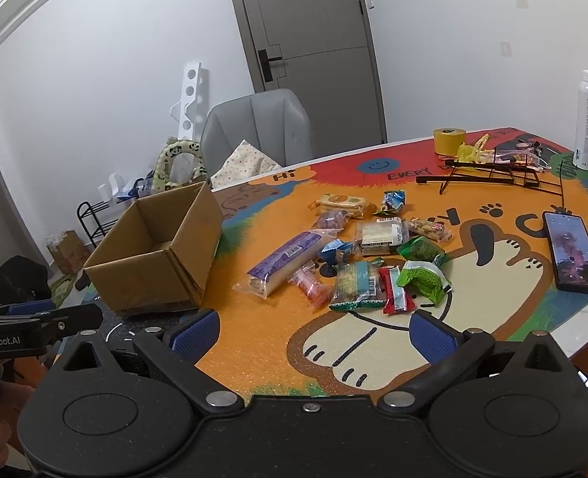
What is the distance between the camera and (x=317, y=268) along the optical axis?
0.40m

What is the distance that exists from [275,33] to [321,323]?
199.0 centimetres

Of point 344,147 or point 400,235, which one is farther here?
point 344,147

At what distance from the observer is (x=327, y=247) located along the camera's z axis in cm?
37.7

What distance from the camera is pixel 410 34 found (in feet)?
4.03

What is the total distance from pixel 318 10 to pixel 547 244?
202.1 centimetres

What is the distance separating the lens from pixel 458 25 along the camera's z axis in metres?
0.83

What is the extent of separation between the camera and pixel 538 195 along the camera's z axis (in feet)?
1.32

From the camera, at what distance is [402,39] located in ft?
4.35

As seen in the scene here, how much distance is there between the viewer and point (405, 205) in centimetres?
47.6

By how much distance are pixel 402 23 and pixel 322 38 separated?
644 mm

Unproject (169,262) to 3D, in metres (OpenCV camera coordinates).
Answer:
(-0.144, 0.027, 0.330)

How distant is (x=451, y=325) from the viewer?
0.27 m

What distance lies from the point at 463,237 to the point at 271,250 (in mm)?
279

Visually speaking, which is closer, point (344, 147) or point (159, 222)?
point (159, 222)

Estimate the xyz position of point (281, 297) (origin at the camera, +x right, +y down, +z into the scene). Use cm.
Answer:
(-1.6, 7.1, 36.6)

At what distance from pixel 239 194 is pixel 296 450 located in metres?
0.66

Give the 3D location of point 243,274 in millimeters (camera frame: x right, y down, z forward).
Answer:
(-72, 50, 422)

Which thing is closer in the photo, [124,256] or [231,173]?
[124,256]

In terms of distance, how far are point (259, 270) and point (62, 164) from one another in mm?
2487

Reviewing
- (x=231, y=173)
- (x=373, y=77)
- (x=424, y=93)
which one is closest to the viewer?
(x=231, y=173)

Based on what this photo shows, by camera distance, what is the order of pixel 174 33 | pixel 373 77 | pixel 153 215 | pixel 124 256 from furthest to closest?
pixel 373 77
pixel 174 33
pixel 153 215
pixel 124 256

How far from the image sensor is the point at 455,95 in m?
1.06
